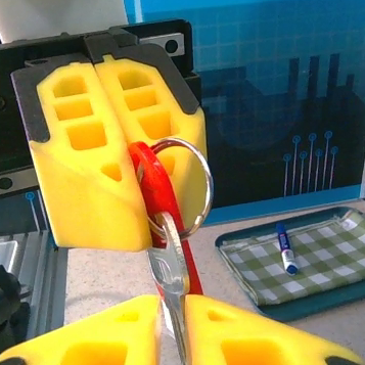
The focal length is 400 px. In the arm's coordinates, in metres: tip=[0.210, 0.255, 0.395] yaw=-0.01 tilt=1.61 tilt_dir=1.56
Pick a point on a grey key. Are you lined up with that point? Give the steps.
Grey key: pixel (171, 275)
Going straight down, the gripper lands at: (171, 315)
Gap right in the image ≈ 0.000 m
Gap up in the image ≈ 0.008 m
Image right, in the arm's axes = (cos(yaw), sin(yaw)) = (cos(-0.01), sin(-0.01)) = (1.000, -0.010)
Image up, in the arm's axes = (-sin(yaw), cos(yaw)) = (0.010, 1.000)
Move = gap right × image right + gap up × image up = 0.000 × (1.000, -0.010) + 0.008 × (0.010, 1.000) = (0.000, 0.008) m
Target = tip + move = (0.210, 0.255) + (0.000, 0.008) = (0.210, 0.263) m
Distance to move = √(0.000² + 0.008²) = 0.008 m
Lined up (within 0.02 m)? 0.008 < 0.02, so yes
